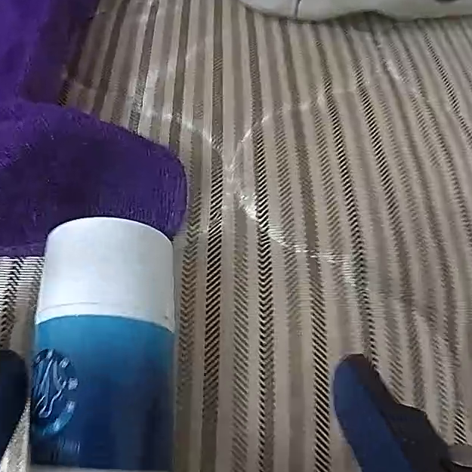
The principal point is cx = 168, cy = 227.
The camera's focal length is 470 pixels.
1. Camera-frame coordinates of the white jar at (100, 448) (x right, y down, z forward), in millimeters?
(-17, 45, 90)
